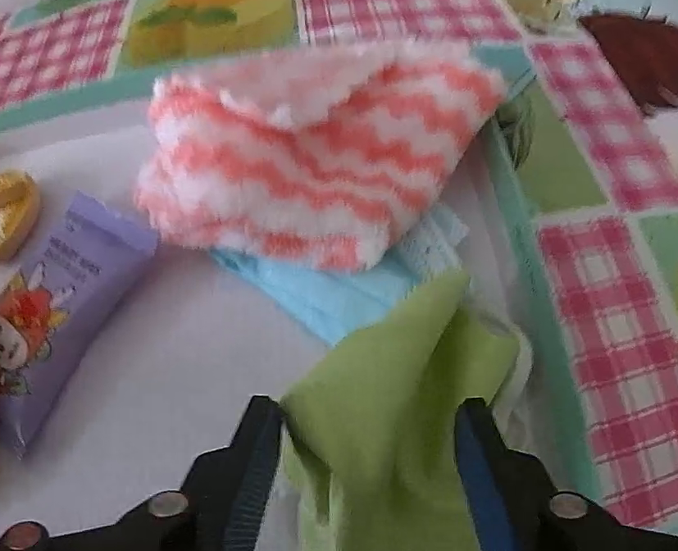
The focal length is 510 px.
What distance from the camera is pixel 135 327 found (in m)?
0.178

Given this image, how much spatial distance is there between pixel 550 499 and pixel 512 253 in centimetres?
10.9

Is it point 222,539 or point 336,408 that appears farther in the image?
point 336,408

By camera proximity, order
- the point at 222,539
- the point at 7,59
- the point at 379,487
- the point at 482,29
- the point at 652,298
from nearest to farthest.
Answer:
1. the point at 222,539
2. the point at 379,487
3. the point at 652,298
4. the point at 482,29
5. the point at 7,59

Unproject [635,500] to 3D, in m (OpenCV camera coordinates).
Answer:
(0.099, 0.076, 0.136)

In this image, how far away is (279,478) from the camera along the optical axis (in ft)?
0.493

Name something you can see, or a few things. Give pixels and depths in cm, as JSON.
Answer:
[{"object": "rumpled green cloth", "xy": [403, 438], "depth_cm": 10.8}]

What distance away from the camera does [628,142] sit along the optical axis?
213mm

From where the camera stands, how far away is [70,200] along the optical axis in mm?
213

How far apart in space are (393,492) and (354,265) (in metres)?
0.071

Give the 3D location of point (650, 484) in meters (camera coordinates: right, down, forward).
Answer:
(0.106, 0.072, 0.138)

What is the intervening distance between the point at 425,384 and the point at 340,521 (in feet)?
0.122

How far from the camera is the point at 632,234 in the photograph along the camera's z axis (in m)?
0.186

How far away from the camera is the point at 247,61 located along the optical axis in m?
0.156

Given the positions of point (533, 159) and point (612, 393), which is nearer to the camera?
point (612, 393)

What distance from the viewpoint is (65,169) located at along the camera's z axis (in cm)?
22.3

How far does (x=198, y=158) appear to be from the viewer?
0.141 meters

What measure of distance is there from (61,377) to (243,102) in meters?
0.115
